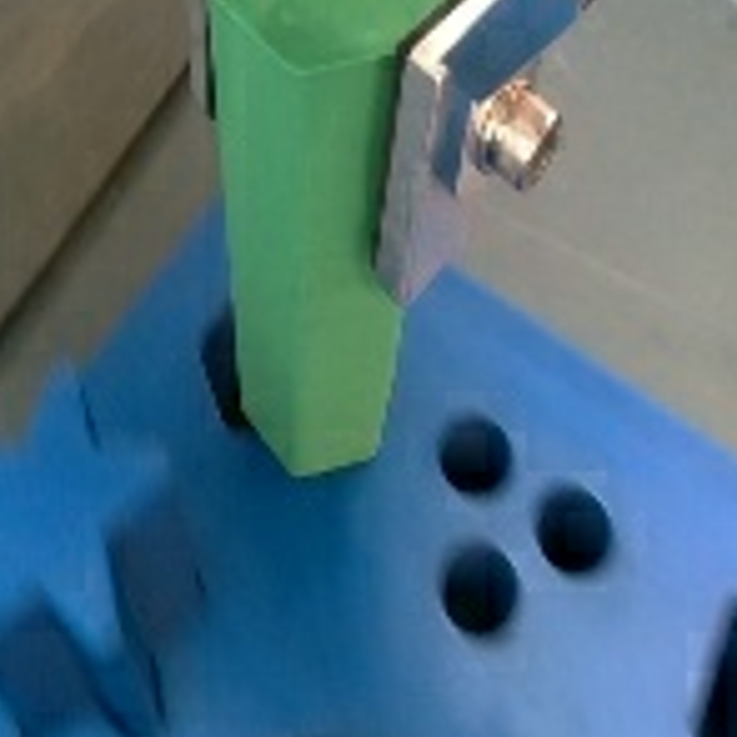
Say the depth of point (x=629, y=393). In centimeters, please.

21.4 cm

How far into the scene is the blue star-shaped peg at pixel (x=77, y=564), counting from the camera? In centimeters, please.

13.0 cm

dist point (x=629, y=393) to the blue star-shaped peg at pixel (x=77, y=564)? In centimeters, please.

14.5 cm

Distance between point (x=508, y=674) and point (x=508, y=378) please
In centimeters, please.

5.9 cm

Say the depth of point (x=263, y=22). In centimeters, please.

12.2 cm

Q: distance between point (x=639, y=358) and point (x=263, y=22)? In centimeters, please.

19.6 cm

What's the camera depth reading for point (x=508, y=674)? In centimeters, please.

18.1 cm

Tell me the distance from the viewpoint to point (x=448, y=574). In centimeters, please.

19.6 cm

